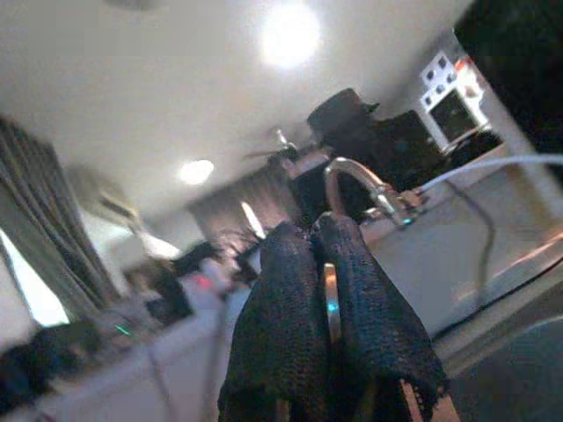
what's the real distance the surface at (520, 51) to the surface at (470, 188)
Tell me briefly. Answer: A string stretched from the surface at (520, 51) to the surface at (470, 188) would measure 22.6 cm.
What is the distance between the camera and the surface at (356, 306)? Tell me briefly. Answer: The surface at (356, 306) has a depth from the camera of 6.3 cm.
Report the depth value at the surface at (319, 149). Tell me briefly. Answer: The estimated depth of the surface at (319, 149) from the camera is 79.9 cm.
What's the z-distance of the surface at (500, 352) from the camera? Tell me briefly. Answer: The surface at (500, 352) is at a depth of 48.7 cm.
If I'm looking through this camera, how far away is the surface at (470, 188)? Tell me briefly. Answer: From where the picture was taken, the surface at (470, 188) is about 61.6 cm away.
What is the Euclidean distance between the surface at (500, 352) and the surface at (356, 306)? Tell me briefly. Answer: Between the surface at (500, 352) and the surface at (356, 306), the distance is 54.2 cm.
From this vantage point, how far off is the surface at (149, 398)? Tell me briefly. Answer: The depth of the surface at (149, 398) is 51.7 cm.
